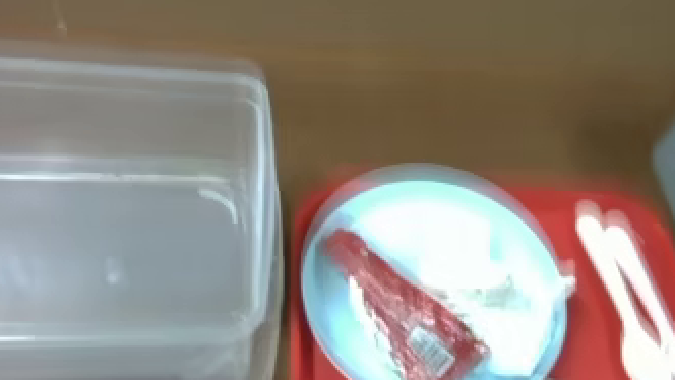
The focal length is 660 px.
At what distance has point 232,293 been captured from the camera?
44.6 centimetres

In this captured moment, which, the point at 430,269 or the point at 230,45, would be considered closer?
the point at 430,269

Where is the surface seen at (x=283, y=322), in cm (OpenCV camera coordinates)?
(-3.5, 8.9, 44.6)

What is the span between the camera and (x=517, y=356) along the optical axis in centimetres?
42.8

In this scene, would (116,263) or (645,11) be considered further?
(645,11)

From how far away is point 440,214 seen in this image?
1.631ft

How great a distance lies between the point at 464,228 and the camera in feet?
1.62

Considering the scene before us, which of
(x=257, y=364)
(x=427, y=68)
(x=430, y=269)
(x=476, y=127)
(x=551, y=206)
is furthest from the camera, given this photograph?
(x=427, y=68)

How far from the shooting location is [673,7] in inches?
23.76

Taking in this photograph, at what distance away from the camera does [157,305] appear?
17.28 inches

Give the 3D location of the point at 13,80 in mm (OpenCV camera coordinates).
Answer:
(-195, -66, 434)

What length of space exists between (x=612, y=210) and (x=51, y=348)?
0.41m

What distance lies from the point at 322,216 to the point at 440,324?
119 mm

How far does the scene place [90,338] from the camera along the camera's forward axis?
33.3 cm

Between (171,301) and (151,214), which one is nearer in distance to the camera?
(171,301)

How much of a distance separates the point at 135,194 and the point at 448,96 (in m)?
0.28

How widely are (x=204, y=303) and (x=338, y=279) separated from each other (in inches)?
3.55

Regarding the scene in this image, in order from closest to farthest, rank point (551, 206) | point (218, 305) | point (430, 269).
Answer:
point (218, 305), point (430, 269), point (551, 206)

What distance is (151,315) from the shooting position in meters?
0.43

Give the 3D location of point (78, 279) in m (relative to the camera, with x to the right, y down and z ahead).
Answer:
(-0.165, 0.059, 0.447)

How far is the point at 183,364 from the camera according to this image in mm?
354

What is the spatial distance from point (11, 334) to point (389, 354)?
225 mm

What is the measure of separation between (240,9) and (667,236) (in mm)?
407
